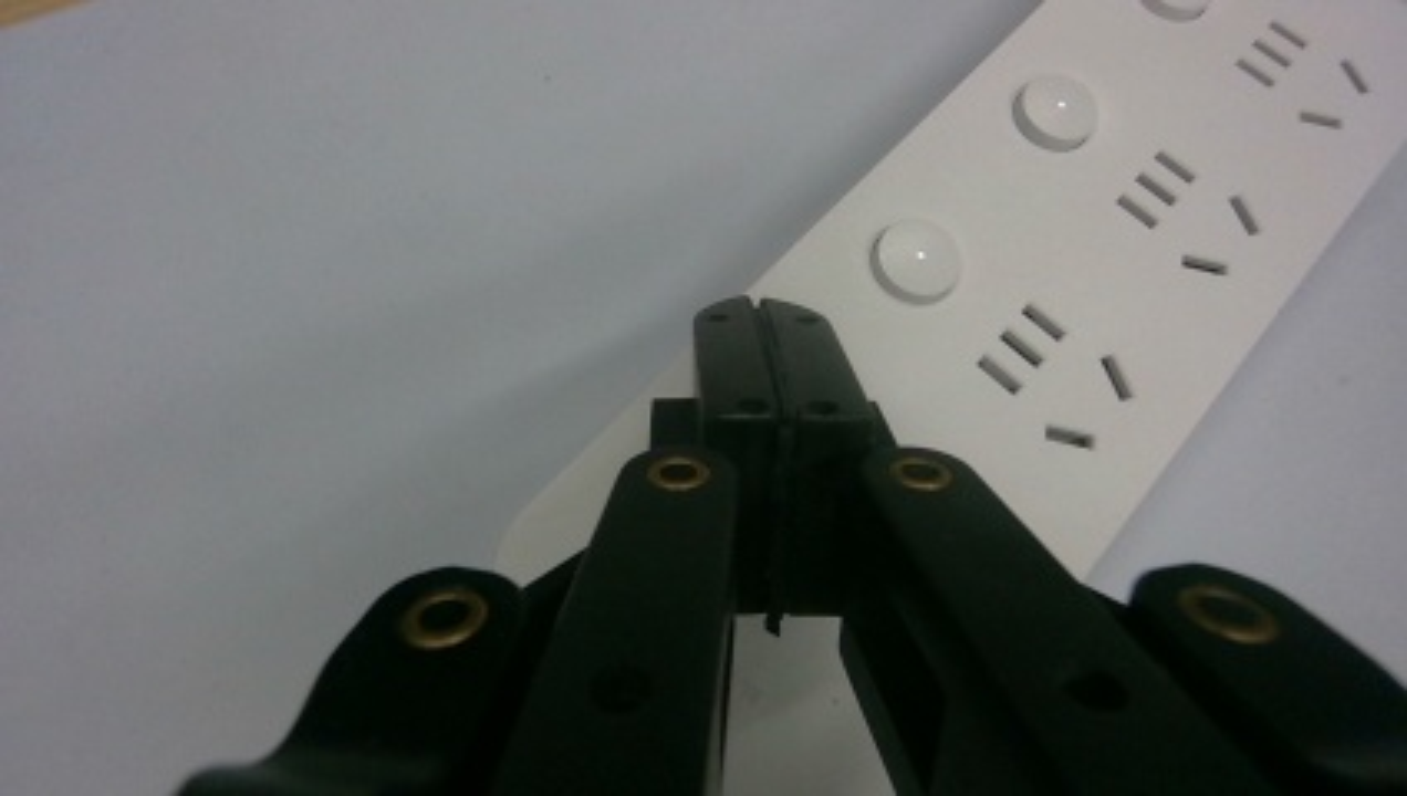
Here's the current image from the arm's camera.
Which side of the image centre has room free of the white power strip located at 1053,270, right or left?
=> left
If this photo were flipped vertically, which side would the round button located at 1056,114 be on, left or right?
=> right
